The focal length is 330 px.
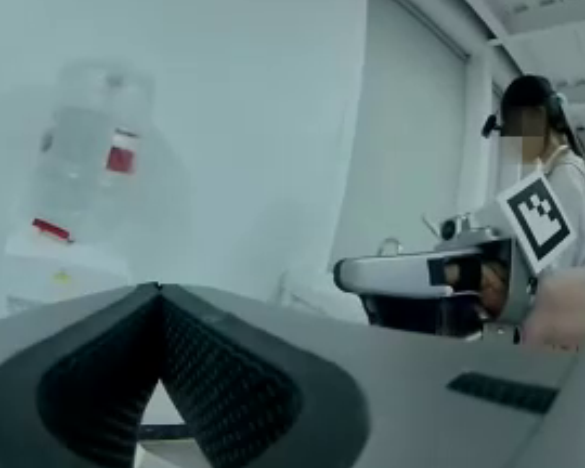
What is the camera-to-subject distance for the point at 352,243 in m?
1.929

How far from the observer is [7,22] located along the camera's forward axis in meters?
0.586

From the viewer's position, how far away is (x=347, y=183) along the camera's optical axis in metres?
1.824

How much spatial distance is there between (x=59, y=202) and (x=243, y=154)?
737mm

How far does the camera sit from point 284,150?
4.415 ft

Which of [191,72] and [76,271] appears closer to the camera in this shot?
[76,271]

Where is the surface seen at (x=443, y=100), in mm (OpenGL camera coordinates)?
(1199, 919, -2456)

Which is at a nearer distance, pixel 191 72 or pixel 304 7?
pixel 191 72

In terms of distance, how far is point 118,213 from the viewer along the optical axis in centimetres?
78.2

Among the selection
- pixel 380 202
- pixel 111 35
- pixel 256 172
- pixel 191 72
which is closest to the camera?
pixel 111 35

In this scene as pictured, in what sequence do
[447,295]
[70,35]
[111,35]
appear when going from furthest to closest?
[111,35] → [70,35] → [447,295]

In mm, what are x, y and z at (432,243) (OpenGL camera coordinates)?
(1013, -100, -2562)

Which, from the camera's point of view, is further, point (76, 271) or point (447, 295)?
point (76, 271)

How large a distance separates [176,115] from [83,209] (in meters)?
0.523

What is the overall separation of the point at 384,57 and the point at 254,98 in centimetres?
116.6

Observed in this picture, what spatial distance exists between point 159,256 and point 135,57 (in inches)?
27.79

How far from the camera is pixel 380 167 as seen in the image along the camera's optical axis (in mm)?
2001

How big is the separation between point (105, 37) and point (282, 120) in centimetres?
77.3

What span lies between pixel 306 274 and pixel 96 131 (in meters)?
1.098

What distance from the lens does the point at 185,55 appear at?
3.250 ft

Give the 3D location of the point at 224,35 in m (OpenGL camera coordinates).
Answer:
(-0.216, 0.738, -1.071)

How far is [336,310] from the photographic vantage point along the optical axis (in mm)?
1263

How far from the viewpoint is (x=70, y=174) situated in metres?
0.612
